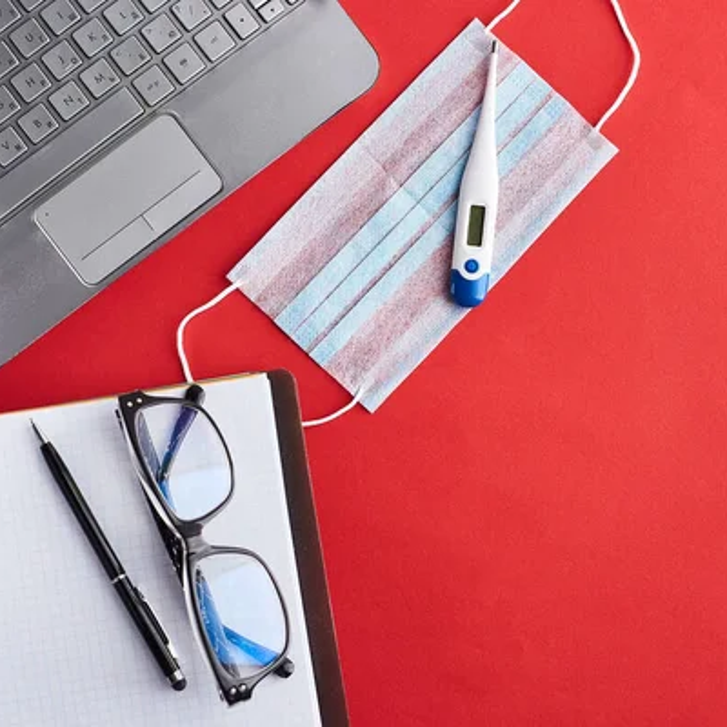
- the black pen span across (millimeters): 9
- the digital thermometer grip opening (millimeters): 19
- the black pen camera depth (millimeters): 725
